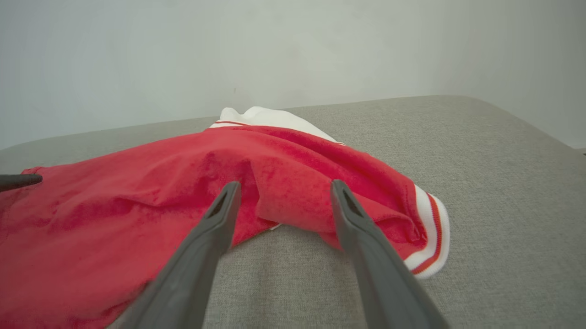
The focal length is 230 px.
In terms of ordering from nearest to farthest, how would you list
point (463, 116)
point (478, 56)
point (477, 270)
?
point (477, 270) < point (463, 116) < point (478, 56)

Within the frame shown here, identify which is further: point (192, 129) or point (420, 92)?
point (420, 92)

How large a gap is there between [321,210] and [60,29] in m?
0.762

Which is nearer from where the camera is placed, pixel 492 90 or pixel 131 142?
pixel 131 142

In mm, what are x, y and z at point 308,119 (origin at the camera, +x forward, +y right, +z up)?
(350, 23, 98)

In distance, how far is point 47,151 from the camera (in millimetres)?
364

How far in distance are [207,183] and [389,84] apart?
0.558m

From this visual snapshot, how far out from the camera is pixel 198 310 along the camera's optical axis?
0.064 meters

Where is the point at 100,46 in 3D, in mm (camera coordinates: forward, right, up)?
(512, -463, 323)

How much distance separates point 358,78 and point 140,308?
0.615 meters

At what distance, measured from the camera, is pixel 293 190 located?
6.01 inches

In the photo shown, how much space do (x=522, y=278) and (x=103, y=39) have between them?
2.652 ft

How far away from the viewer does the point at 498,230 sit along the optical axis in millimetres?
170

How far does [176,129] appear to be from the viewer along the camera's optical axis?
0.378 metres

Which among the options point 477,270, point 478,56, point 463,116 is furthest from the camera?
point 478,56

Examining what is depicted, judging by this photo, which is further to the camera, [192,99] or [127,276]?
[192,99]

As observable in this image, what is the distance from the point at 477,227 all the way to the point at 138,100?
74.4cm

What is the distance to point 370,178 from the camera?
16.5 cm

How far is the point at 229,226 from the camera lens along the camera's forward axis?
0.301ft

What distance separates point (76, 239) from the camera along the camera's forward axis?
178 millimetres

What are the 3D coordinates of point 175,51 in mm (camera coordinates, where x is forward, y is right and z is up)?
(524, -282, 310)

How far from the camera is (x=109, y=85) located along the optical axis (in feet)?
1.852

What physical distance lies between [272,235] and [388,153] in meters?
0.162
